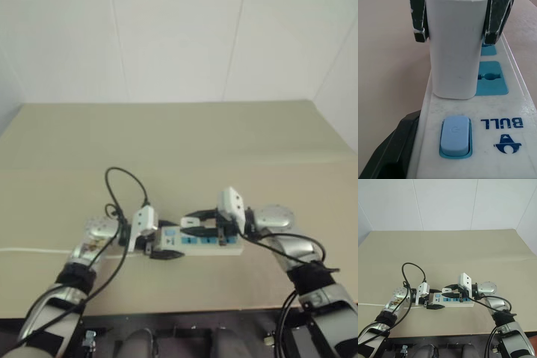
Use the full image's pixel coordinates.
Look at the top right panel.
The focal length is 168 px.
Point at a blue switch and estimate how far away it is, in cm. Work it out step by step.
Location: (456, 136)
Endpoints: (441, 136), (469, 136)
Apparent size = 469 - 441 = 28 px
Physical size ≈ 1.1 cm
Depth = focal length × physical size / apparent size = 168 × 1.1 / 28 = 6.6 cm
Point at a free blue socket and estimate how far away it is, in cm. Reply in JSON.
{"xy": [491, 78], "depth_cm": 10.3}
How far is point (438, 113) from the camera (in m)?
0.08
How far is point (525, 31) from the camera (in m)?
0.23
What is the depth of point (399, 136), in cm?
7.1
